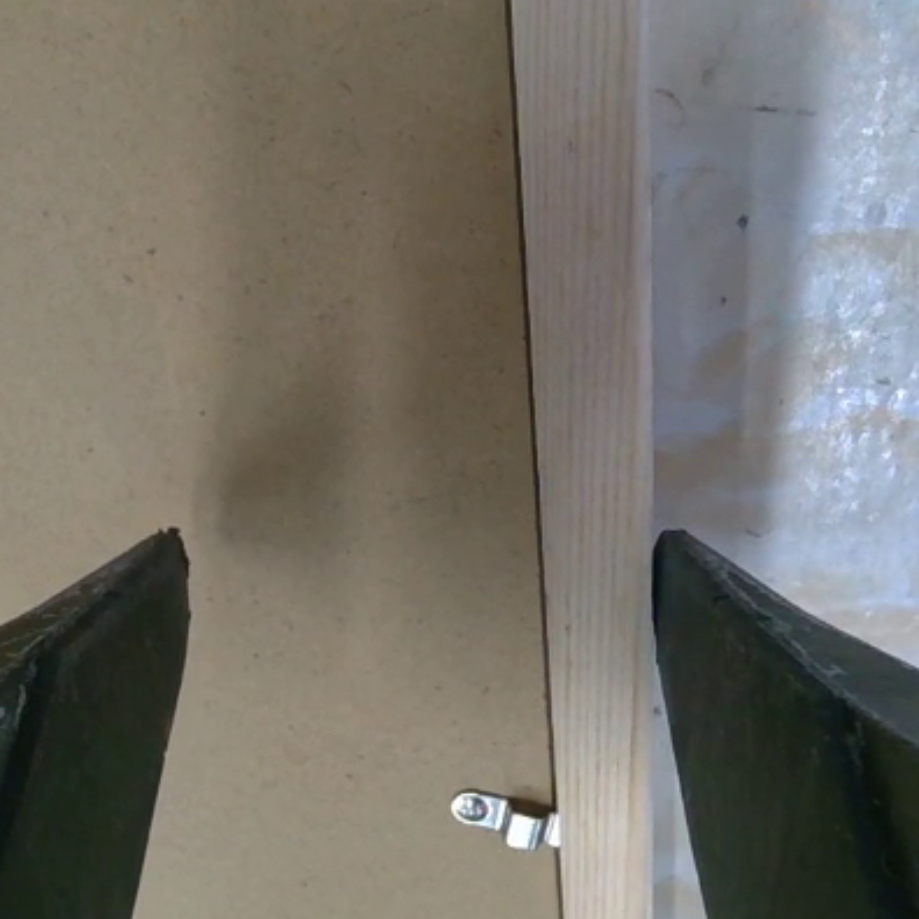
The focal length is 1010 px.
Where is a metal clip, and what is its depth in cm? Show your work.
Location: (489, 813)
Endpoints: (453, 807), (560, 838)
Apparent size = √((560 − 453)² + (838 − 807)²) = 111 px
Physical size ≈ 2.0 cm
Depth = focal length × physical size / apparent size = 1010 × 2.0 / 111 = 18.2 cm
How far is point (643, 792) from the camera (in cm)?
17.2
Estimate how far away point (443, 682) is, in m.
0.176
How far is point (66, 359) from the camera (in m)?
0.163
